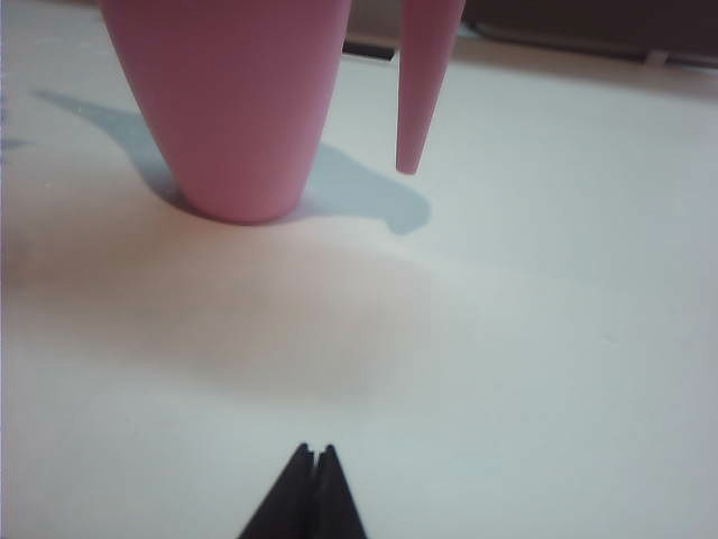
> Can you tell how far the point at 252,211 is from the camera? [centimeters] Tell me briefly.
In camera coordinates, the point at 252,211 has a depth of 33.6 cm.
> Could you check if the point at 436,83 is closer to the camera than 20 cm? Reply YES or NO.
NO
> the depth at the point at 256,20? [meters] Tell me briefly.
The range from the camera to the point at 256,20 is 0.238 m.
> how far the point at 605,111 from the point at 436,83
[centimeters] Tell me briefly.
From the point at 605,111 to the point at 436,83 it is 35.5 cm.
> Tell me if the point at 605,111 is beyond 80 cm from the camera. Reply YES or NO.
NO
